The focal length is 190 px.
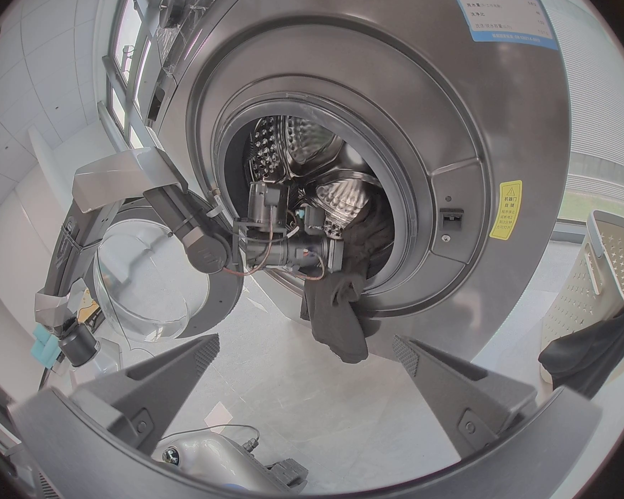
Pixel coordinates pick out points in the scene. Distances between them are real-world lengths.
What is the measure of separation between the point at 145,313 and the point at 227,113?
1.657 ft

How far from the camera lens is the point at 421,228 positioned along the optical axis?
0.551ft

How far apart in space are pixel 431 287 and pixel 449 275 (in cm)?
3.6

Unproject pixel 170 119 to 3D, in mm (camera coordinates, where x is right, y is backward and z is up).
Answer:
(-243, -223, 224)

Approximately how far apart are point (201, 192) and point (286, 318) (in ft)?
1.614

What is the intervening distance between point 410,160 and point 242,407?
0.661 m

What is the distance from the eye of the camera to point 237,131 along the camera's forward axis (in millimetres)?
191

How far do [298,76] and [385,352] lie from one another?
0.531 m

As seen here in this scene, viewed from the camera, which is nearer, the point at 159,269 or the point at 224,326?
the point at 159,269

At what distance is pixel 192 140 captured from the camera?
246 mm

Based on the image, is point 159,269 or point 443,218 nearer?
point 443,218

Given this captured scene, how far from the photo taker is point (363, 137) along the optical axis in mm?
133

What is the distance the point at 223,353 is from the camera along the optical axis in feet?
1.901

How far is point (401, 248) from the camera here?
0.192m

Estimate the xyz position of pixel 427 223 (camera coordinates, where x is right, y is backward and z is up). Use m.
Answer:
(0.111, -0.161, 0.024)

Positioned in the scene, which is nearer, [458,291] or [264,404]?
[458,291]

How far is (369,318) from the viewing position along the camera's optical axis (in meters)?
0.336

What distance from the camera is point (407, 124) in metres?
0.113

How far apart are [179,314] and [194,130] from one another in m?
0.430

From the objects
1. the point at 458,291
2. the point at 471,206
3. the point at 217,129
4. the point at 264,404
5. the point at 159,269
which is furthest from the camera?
the point at 264,404

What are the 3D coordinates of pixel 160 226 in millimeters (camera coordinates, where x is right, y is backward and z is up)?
(-301, -298, 45)

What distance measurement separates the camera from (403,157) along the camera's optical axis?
0.132 metres

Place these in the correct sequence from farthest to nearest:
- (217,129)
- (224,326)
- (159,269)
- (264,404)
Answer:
(224,326) → (264,404) → (159,269) → (217,129)
